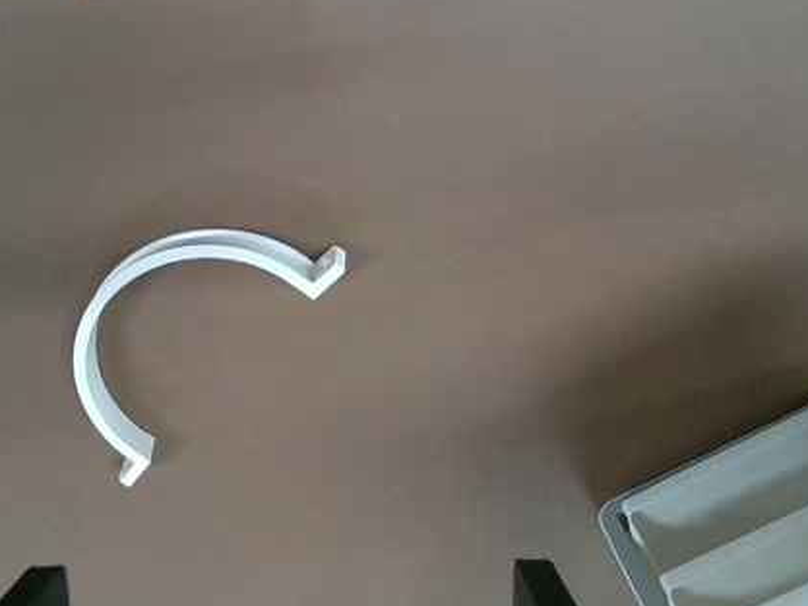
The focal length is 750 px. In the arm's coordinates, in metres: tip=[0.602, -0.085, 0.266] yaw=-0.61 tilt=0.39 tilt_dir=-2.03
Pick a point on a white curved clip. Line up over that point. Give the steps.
White curved clip: pixel (245, 246)
Where the gripper would land: (289, 181)
Offset right in the picture ≈ -0.026 m
Offset up in the picture ≈ -0.031 m
Picture right, in the arm's axes = (cos(yaw), sin(yaw)) = (cos(-0.61), sin(-0.61)) = (0.820, -0.573)
Picture up, in the arm's axes = (-sin(yaw), cos(yaw)) = (0.573, 0.820)
Move = offset right · picture right + offset up · picture up = -0.026 · (0.820, -0.573) + (-0.031) · (0.573, 0.820) = (-0.039, -0.011) m
New position = tip + move = (0.602, -0.085) + (-0.039, -0.011) = (0.563, -0.096) m
Distance to move = √((-0.039)² + (-0.011)²) = 0.041 m
Lined up before the move (within 0.02 m)? 0.041 ≥ 0.02, so no
